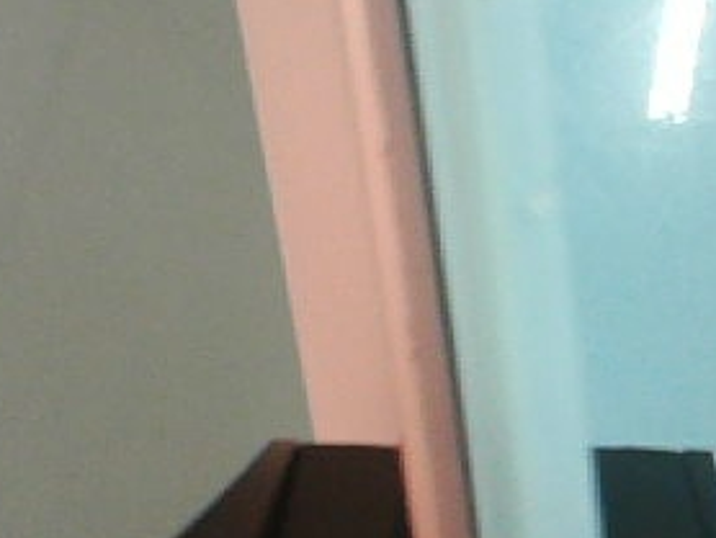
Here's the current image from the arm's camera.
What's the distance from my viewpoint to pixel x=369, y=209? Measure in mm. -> 111mm
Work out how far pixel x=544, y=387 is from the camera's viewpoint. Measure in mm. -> 95mm
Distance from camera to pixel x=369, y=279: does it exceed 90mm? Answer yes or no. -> yes
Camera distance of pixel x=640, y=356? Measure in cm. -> 20cm
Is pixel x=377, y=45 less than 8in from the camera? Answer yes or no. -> yes
